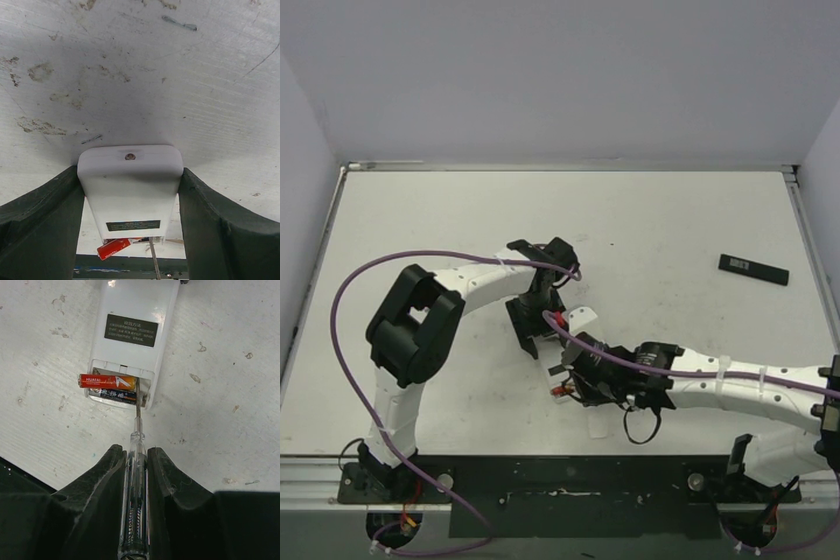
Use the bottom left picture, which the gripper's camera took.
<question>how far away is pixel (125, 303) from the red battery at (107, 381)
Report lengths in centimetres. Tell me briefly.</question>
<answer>Straight-line distance, the red battery at (107, 381) to pixel (125, 303): 5.7 cm.</answer>
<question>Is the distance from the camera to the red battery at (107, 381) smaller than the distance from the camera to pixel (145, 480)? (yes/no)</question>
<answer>No.</answer>
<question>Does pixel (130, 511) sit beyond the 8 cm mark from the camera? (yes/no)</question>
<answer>Yes.</answer>
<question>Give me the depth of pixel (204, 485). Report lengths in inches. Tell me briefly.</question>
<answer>The z-distance from the camera to pixel (204, 485) is 9.0 in.</answer>
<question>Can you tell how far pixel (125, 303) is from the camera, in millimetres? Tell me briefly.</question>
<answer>From the lens, pixel (125, 303) is about 179 mm away.</answer>
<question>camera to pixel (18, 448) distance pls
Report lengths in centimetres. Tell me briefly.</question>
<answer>Pixel (18, 448) appears at a camera distance of 23.3 cm.</answer>
